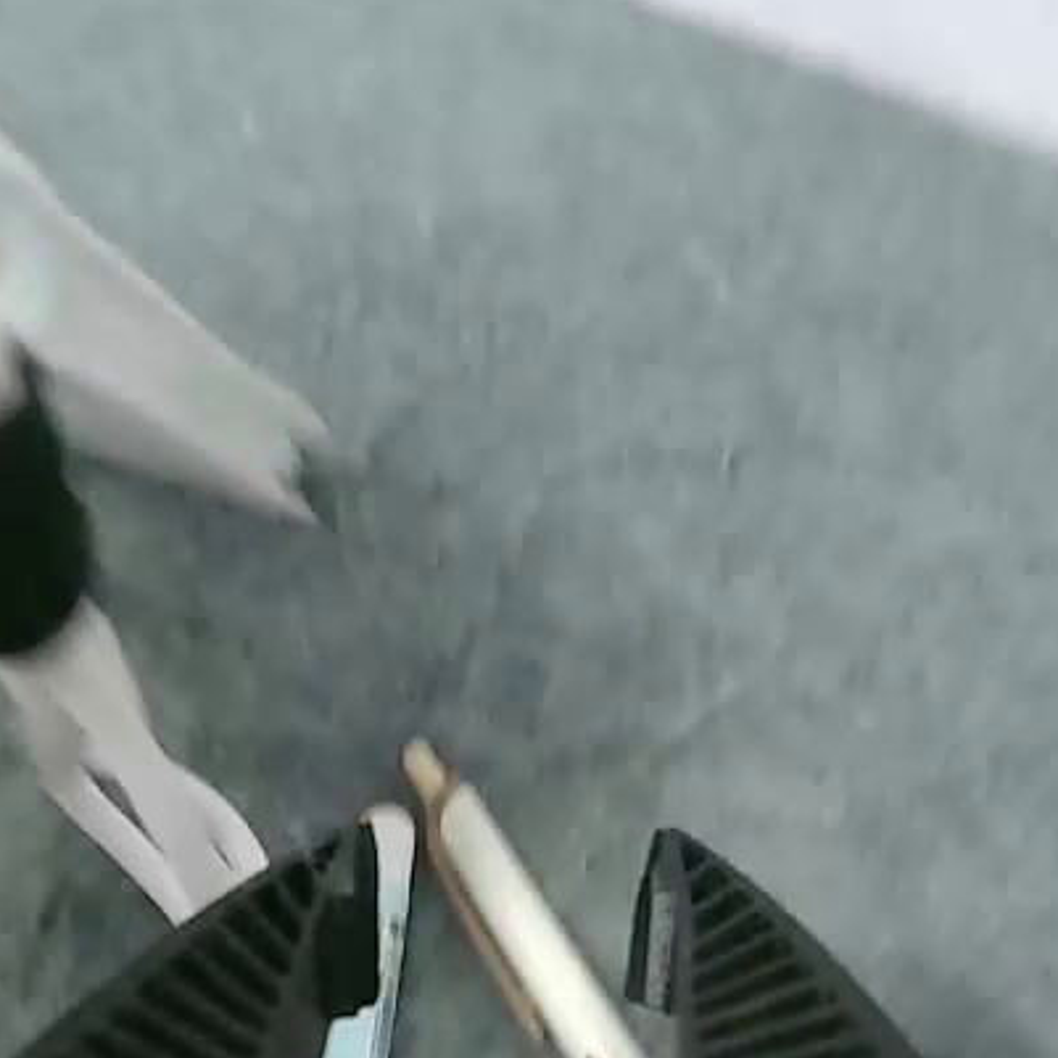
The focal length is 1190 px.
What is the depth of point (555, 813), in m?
0.241
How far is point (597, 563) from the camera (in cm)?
28.4
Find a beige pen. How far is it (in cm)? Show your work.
Pixel: (529, 961)
Edges: (502, 992), (575, 945)
Size in pixels = √((575 − 502)² + (992 − 945)²) = 87 px
Actual size ≈ 1.6 cm
Depth = focal length × actual size ÷ size in pixels = 1190 × 1.6 ÷ 87 = 21.9 cm
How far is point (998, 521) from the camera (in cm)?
29.9
